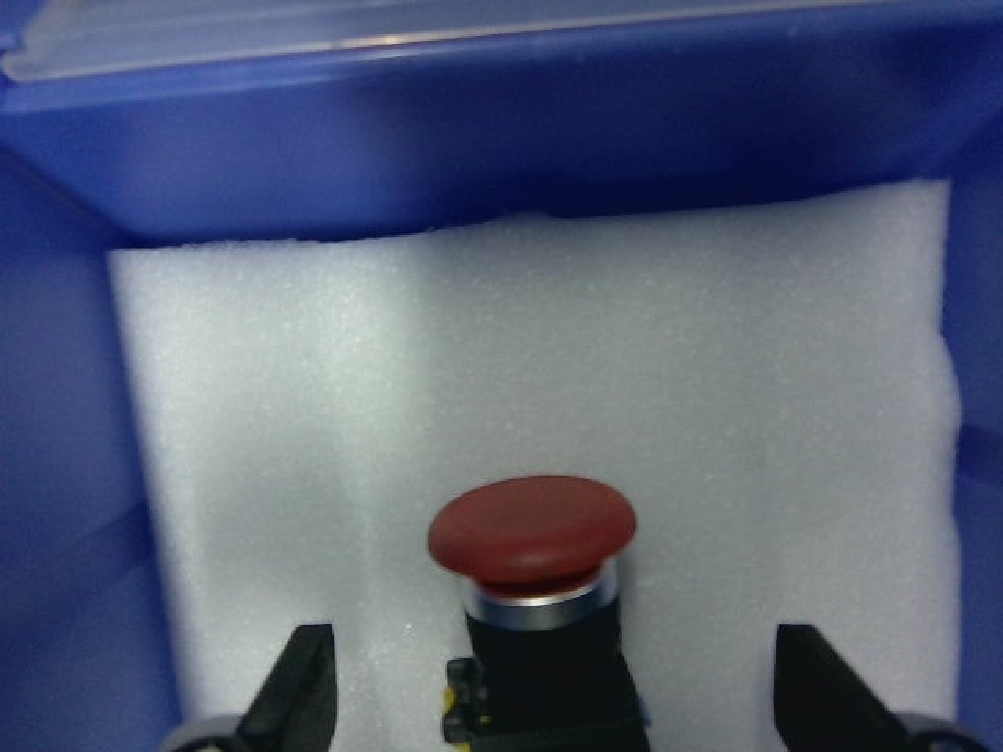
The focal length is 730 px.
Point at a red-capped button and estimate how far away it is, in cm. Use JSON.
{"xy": [541, 533], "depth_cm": 12.6}
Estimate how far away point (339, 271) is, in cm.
14.8
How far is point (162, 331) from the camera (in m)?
0.148
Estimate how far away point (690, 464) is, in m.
0.156
